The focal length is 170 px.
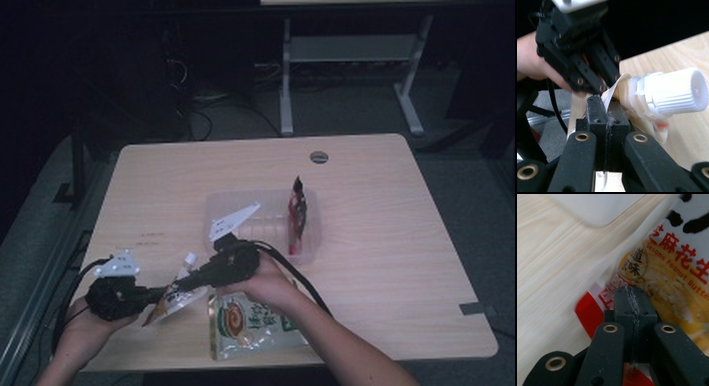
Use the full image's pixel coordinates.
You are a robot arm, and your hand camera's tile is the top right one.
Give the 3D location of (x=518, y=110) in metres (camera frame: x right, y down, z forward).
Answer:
(-0.154, 0.023, 0.262)

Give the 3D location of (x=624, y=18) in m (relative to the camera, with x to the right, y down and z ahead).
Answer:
(0.050, -0.350, 0.804)

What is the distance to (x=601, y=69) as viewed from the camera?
187 millimetres

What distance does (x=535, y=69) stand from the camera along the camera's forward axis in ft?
0.72

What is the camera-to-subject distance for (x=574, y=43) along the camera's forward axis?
170 mm

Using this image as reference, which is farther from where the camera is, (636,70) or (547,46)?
(636,70)

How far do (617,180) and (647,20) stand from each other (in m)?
0.77

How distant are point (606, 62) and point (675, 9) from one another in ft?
2.43

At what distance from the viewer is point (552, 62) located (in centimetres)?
16.9

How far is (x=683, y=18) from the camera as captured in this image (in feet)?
2.68

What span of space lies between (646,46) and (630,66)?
1.918 ft

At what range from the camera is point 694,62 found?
1.011ft

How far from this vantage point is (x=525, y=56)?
0.21 meters

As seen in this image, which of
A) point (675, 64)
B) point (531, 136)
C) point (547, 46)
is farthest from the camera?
point (531, 136)

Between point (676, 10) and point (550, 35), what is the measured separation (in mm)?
772

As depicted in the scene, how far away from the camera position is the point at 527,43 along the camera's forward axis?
21.0cm

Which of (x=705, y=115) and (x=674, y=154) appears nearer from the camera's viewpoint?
(x=674, y=154)
